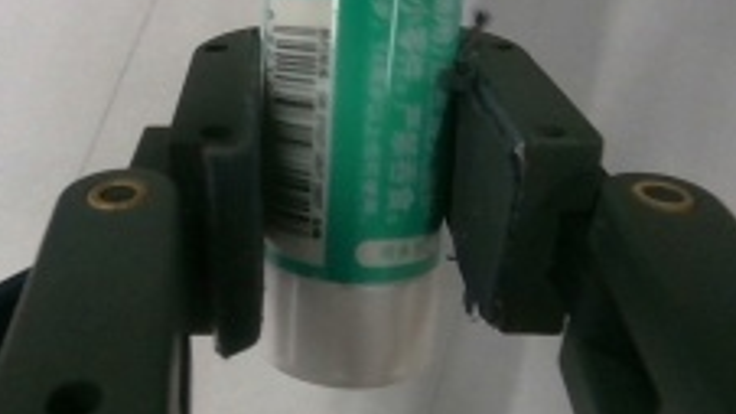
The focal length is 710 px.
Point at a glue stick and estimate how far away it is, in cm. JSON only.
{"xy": [363, 17], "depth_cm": 7.9}
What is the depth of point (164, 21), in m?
0.176
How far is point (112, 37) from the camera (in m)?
0.178
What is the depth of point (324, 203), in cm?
8.4
